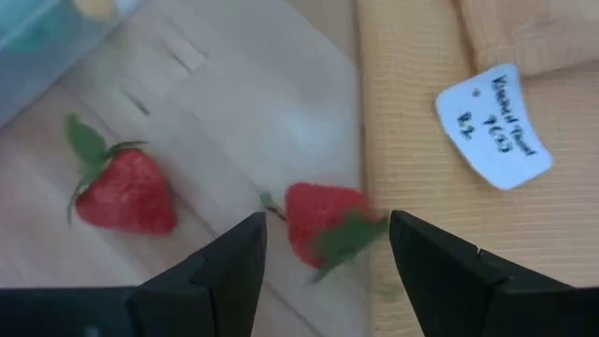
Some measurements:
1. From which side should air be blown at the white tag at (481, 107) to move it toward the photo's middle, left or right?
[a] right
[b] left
[a] right
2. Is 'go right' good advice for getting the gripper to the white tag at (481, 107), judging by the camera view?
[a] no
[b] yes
[b] yes
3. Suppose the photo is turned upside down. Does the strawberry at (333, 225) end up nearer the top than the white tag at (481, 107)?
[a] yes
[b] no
[a] yes
